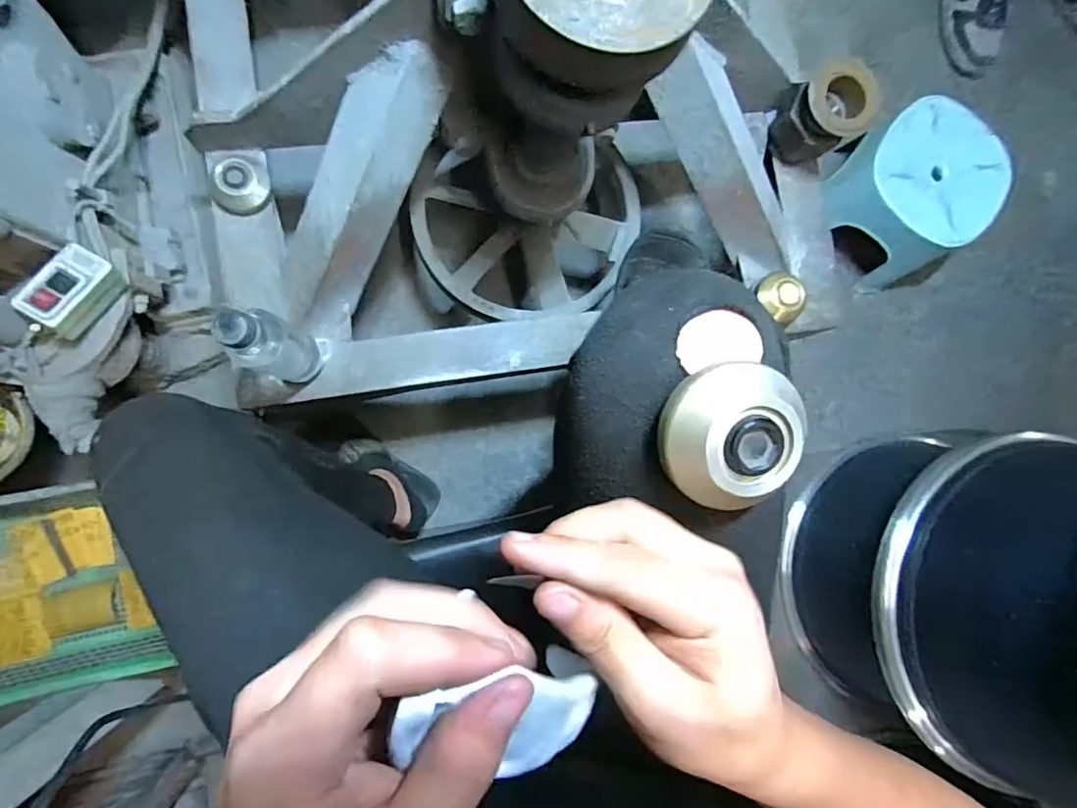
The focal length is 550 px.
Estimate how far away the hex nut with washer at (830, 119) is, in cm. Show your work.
Edge pixels: (773, 157), (872, 72)
Physical span ≈ 16.2 cm
Span in the image = √((872 − 773)² + (157 − 72)²) = 130 px
Depth = focal length × physical span / span in the image = 550 × 16.2 / 130 = 68.5 cm
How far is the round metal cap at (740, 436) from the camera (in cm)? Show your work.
Edge pixels: (731, 362), (731, 511)
Physical span ≈ 6.2 cm
Span in the image = 511 − 362 = 149 px
Depth = focal length × physical span / span in the image = 550 × 6.2 / 149 = 22.9 cm
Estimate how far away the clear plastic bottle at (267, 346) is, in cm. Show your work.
Edge pixels: (211, 324), (322, 363)
Physical span ≈ 11.5 cm
Span in the image = √((322 − 211)² + (363 − 324)²) = 118 px
Depth = focal length × physical span / span in the image = 550 × 11.5 / 118 = 53.6 cm
